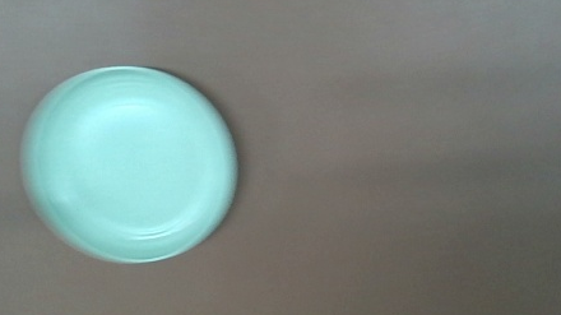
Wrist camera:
Would you mind estimating how wide the mint green plate is? In mm, please. Roughly is fine. Format: JSON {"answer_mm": 218}
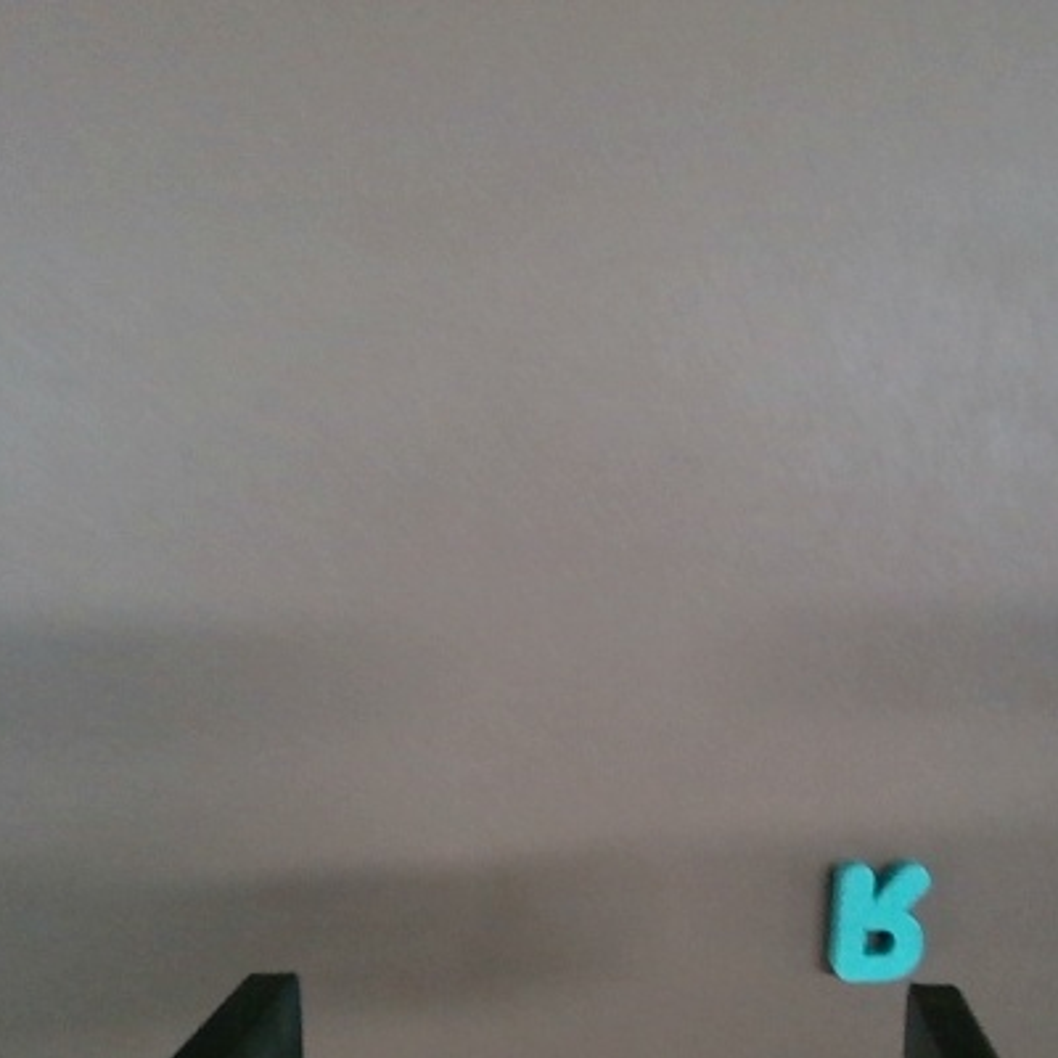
Would you mind estimating how wide the teal letter is? In mm, please. Roughly is fine. Format: JSON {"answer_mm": 24}
